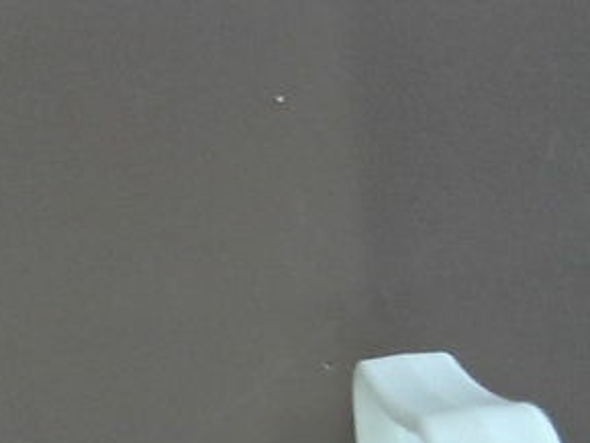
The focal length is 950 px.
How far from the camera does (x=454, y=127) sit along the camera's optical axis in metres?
0.22

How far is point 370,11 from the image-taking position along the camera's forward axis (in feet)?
0.71

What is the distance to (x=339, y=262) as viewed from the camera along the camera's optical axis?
0.22 metres

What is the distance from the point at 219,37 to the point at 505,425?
105 millimetres

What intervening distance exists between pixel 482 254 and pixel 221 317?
0.198 ft

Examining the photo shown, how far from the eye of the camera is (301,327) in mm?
215

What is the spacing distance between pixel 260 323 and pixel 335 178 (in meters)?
0.04

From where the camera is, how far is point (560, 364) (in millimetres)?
226

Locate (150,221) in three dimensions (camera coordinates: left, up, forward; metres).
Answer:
(0.032, 0.000, 0.209)

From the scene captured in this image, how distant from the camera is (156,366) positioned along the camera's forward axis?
210 millimetres

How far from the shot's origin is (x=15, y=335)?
0.672ft

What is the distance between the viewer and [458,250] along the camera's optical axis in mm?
221

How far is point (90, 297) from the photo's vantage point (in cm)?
20.7

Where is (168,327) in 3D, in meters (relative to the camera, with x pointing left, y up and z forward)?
(0.028, -0.024, 0.210)

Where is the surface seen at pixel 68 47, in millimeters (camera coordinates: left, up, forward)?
(49, 37, 205)

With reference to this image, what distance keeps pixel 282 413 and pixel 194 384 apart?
21 millimetres

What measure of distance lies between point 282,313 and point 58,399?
54 mm

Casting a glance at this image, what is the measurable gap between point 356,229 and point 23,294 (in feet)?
0.25
